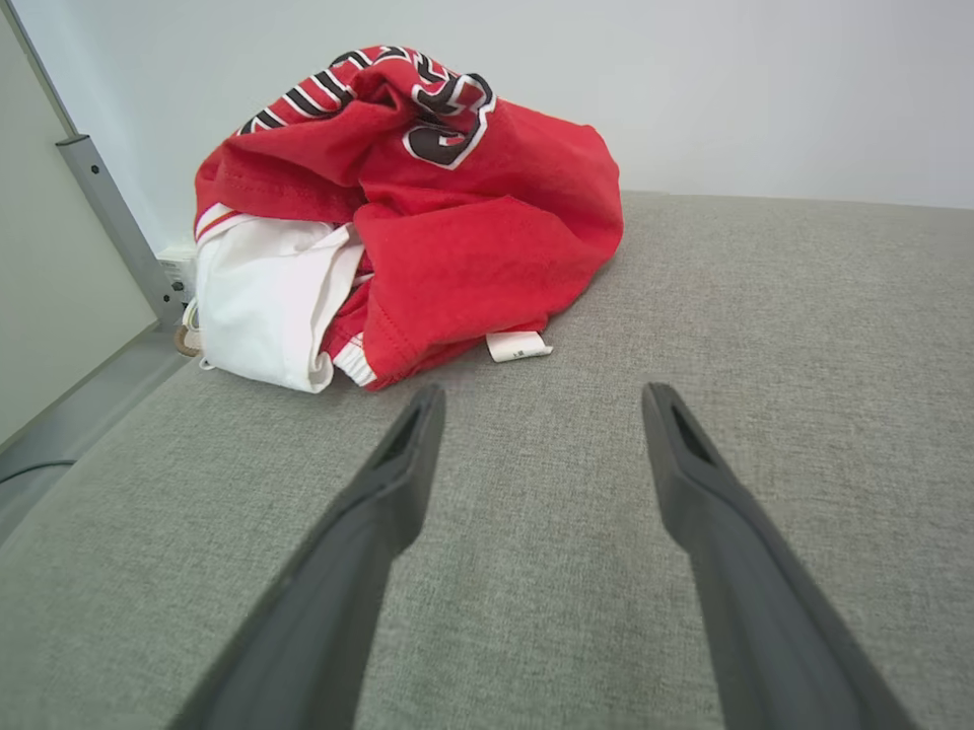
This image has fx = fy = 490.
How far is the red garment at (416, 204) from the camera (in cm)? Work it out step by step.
Real span ≈ 15.8 cm
Edge pixels: (288, 91), (547, 320)
Apparent span = √((547 - 288)² + (320 - 91)²) = 346 px
Distance from the camera = focal length × real span / apparent span = 490 × 15.8 / 346 = 22.4 cm
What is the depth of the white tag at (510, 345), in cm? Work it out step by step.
Real span ≈ 2.5 cm
Edge pixels: (489, 349), (541, 340)
Apparent span = √((541 - 489)² + (349 - 340)²) = 53 px
Distance from the camera = focal length × real span / apparent span = 490 × 2.5 / 53 = 23.1 cm
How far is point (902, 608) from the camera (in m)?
0.144
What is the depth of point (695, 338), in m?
0.233
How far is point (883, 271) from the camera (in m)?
0.268
